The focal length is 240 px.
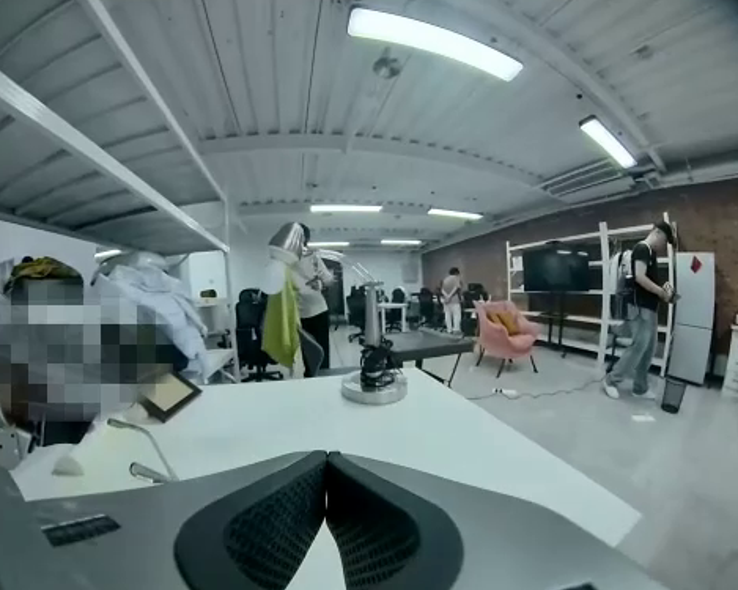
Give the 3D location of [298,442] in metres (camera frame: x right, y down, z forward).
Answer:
(-0.106, 0.230, 0.312)

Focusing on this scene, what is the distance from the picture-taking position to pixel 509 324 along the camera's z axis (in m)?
2.88

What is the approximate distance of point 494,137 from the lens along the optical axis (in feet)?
8.76

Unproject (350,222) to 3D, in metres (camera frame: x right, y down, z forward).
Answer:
(-0.348, -1.425, 4.628)

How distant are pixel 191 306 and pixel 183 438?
2.681ft

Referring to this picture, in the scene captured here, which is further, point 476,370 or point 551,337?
point 551,337

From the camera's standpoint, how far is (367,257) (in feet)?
16.96

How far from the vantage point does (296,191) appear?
3.84 m

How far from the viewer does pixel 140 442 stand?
0.776 ft

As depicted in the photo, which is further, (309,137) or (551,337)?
(551,337)

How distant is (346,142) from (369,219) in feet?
7.20

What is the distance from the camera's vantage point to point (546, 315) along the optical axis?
3716 millimetres

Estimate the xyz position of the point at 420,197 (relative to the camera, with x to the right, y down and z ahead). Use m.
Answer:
(1.023, -1.891, 4.557)

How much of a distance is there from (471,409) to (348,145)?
2.85 metres

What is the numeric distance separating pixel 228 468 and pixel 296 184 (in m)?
4.05

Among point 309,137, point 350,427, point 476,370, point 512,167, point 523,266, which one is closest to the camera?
point 350,427

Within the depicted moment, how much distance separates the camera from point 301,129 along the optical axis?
2372 millimetres

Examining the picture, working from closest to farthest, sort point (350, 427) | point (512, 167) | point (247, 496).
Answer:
point (247, 496) → point (350, 427) → point (512, 167)

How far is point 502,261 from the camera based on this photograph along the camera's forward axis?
15.153ft

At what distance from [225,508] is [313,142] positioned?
3058 millimetres

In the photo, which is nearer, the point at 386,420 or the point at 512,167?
the point at 386,420

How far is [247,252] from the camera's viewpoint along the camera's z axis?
4.34 metres

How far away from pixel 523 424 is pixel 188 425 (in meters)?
2.14
